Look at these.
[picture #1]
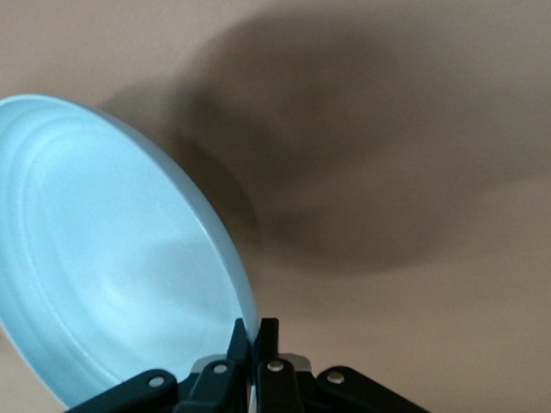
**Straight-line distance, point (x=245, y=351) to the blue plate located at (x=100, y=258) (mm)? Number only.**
144

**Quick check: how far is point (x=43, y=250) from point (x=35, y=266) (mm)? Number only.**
13

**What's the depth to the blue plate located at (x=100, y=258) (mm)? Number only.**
233

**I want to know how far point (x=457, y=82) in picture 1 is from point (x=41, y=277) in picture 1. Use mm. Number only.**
281

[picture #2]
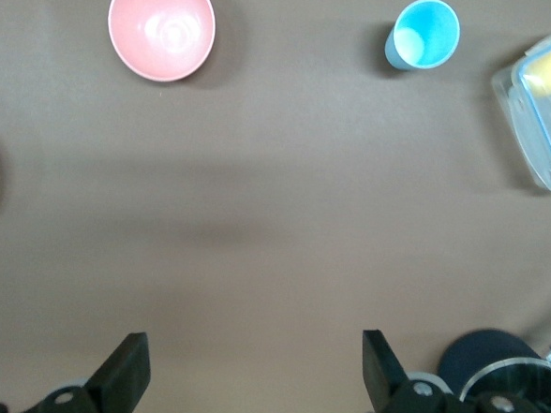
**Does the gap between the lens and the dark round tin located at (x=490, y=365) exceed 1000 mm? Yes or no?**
no

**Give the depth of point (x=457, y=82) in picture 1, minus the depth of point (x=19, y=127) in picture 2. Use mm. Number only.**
-354

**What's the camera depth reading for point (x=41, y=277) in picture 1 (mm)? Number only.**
244

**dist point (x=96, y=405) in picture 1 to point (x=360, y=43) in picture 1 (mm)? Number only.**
193

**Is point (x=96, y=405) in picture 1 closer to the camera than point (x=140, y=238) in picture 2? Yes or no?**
yes

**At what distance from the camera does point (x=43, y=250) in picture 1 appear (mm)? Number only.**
240

